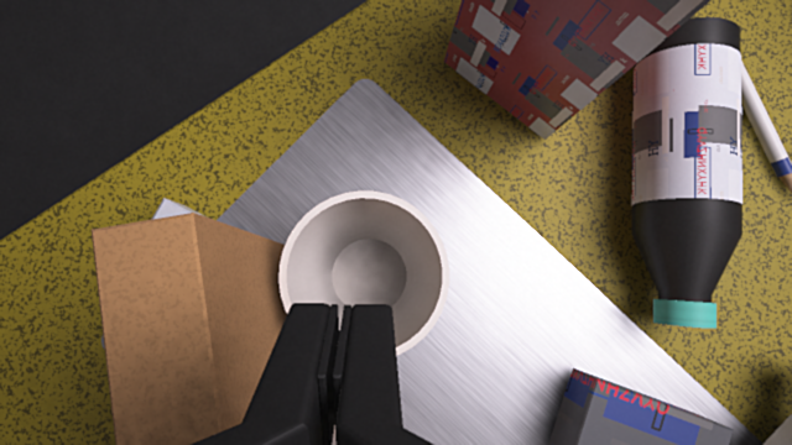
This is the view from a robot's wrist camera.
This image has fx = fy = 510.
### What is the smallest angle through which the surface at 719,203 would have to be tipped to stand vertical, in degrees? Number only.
85

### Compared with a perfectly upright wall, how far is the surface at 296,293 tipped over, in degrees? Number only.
7

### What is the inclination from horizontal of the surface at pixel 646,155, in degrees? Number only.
75

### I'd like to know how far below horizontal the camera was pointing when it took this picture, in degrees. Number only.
83

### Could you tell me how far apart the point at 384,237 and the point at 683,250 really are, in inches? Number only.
6.2

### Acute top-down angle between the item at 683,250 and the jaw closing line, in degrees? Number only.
87

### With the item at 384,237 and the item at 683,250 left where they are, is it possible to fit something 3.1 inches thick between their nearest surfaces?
Yep.

